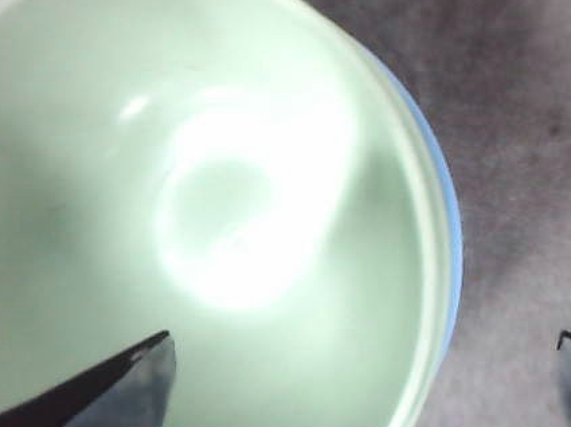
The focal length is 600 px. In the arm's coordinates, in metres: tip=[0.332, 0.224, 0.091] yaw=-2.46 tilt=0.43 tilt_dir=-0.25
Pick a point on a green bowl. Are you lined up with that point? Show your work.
Green bowl: pixel (169, 151)
Spot straight below the gripper: (393, 324)
Offset right in the picture ≈ -0.081 m
Offset up in the picture ≈ 0.049 m
Picture right, in the arm's axes = (cos(yaw), sin(yaw)) = (cos(-2.46), sin(-2.46)) = (-0.777, -0.630)
Picture up, in the arm's axes = (-sin(yaw), cos(yaw)) = (0.630, -0.777)
Move = offset right × picture right + offset up × picture up = -0.081 × (-0.777, -0.630) + 0.049 × (0.630, -0.777) = (0.094, 0.013) m
New position = tip + move = (0.332, 0.224) + (0.094, 0.013) = (0.426, 0.237) m
Length of the move = √(0.094² + 0.013²) = 0.095 m
Lined up (within 0.02 m)? 0.095 ≥ 0.02, so no
